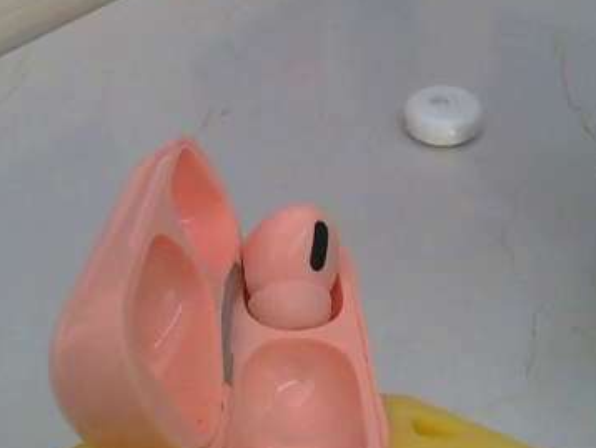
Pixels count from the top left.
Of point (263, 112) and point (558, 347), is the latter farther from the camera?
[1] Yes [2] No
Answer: [2] No
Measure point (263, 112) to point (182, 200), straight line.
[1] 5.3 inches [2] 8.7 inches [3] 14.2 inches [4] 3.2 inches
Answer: [3] 14.2 inches
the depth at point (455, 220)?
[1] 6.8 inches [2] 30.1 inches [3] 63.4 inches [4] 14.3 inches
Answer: [4] 14.3 inches
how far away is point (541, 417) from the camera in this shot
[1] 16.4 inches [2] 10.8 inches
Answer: [2] 10.8 inches
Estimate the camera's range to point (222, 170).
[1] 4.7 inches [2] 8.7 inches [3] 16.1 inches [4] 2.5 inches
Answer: [3] 16.1 inches
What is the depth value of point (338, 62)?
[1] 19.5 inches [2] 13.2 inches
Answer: [1] 19.5 inches
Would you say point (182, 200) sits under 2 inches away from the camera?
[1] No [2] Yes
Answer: [1] No
